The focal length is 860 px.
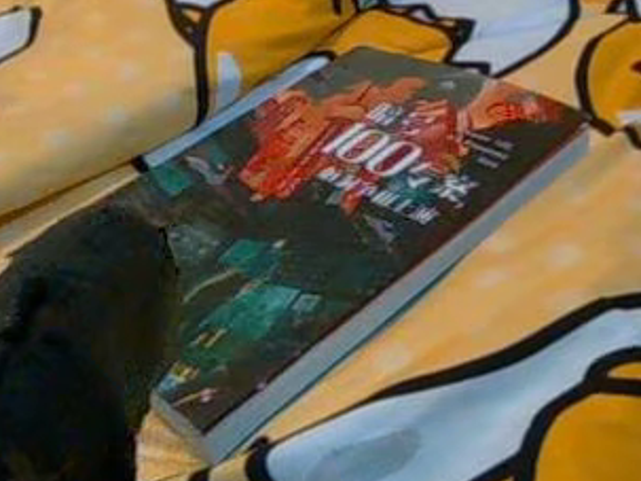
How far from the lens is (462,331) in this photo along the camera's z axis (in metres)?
0.280

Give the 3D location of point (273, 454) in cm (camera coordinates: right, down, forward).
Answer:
(-1.3, 6.3, 26.2)

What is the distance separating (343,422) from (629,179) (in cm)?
15.4

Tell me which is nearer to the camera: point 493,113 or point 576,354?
point 576,354

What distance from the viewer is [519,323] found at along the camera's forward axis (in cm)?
27.8

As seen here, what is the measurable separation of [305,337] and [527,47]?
0.213 meters

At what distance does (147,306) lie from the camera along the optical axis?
9.6cm

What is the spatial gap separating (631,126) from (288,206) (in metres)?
0.151

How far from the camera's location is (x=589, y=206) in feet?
1.049

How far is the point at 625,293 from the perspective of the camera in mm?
282

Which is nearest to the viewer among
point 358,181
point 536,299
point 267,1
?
point 536,299

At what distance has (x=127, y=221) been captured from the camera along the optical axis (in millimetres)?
98

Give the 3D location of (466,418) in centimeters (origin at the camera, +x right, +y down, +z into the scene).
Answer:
(4.4, 5.3, 25.6)

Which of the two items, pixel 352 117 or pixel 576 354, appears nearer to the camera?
pixel 576 354

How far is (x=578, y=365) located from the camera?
0.262m

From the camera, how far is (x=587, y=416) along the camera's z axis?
248mm

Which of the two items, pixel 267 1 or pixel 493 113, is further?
pixel 267 1

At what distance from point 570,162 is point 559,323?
0.091 m

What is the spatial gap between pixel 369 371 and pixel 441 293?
40mm

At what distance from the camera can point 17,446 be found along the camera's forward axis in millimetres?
68

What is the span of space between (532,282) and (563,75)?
144 mm

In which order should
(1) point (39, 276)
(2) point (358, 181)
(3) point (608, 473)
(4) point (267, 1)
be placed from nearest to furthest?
(1) point (39, 276) → (3) point (608, 473) → (2) point (358, 181) → (4) point (267, 1)

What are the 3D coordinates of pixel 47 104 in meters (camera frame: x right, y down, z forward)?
(-0.120, -0.060, 0.390)
